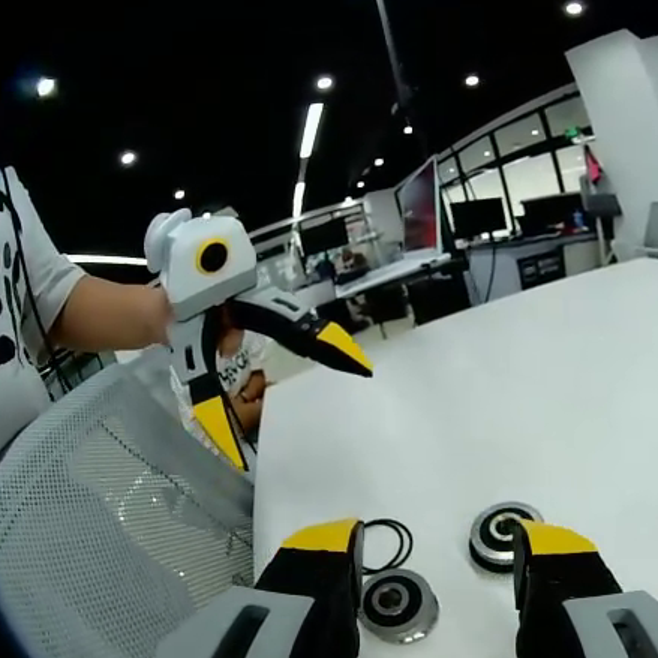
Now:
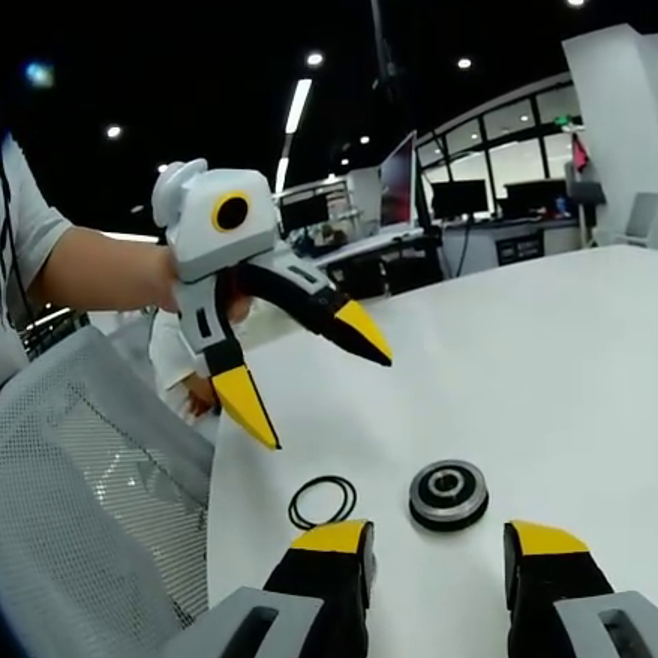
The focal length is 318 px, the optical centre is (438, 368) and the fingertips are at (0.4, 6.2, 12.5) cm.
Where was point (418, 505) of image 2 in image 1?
[479, 548]
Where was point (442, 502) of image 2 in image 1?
[503, 545]
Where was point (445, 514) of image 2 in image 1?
[507, 558]
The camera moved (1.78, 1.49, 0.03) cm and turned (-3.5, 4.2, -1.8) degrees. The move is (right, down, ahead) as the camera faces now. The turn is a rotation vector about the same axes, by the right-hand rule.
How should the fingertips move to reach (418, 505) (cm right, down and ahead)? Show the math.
Match in image 1: (479, 548)
Lens distortion: too large to triangulate
Depth ≈ 15.5 cm
Right of the camera ≈ -1.0 cm
Down from the camera ≈ 7.2 cm
From the fingertips = (right, down, depth) - fingertips = (-1.0, 7.2, 15.5) - (0.4, 6.2, 12.5) = (-1.4, 1.0, 3.0) cm
Between the fingers? no
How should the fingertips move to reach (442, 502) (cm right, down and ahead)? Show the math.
Match in image 1: (503, 545)
Lens distortion: too large to triangulate
Depth ≈ 15.3 cm
Right of the camera ≈ 0.2 cm
Down from the camera ≈ 6.9 cm
From the fingertips = (right, down, depth) - fingertips = (0.2, 6.9, 15.3) - (0.4, 6.2, 12.5) = (-0.2, 0.7, 2.8) cm
Between the fingers? no
